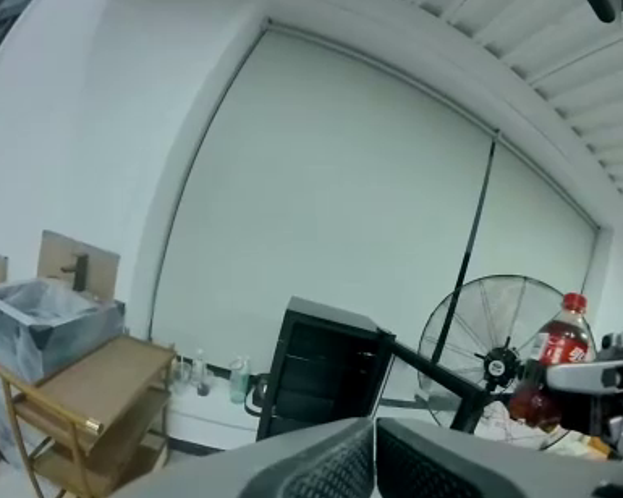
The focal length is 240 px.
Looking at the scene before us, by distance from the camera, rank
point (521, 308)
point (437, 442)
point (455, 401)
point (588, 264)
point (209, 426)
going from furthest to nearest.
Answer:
point (588, 264) → point (209, 426) → point (521, 308) → point (455, 401) → point (437, 442)

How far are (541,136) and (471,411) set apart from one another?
2.038 metres

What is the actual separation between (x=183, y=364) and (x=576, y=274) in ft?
10.890

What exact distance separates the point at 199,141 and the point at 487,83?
5.947ft

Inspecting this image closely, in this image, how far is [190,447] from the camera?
1064mm

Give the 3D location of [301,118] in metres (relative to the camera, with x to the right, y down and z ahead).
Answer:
(-0.076, -0.751, 1.392)

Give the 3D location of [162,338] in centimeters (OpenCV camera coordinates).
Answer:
(-86.8, 47.2, 128.8)

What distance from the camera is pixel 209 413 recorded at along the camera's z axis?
1097 millimetres

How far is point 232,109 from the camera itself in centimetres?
137.0

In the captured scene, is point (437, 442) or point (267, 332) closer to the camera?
point (437, 442)

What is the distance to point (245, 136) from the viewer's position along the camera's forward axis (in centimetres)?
136.7

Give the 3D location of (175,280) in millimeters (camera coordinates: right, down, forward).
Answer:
(-748, 151, 1311)

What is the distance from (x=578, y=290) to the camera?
5.014 feet

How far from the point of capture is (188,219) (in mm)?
1330

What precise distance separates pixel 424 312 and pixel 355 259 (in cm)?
57.2

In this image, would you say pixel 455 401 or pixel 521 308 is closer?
pixel 455 401

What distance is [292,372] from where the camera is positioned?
3.438ft

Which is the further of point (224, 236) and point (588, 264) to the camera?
point (588, 264)

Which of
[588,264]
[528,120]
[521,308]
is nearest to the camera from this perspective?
[521,308]

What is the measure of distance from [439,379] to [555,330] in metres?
0.430

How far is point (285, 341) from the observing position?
2.533ft

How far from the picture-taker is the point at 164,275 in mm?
1307

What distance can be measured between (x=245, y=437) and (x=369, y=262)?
120.4cm
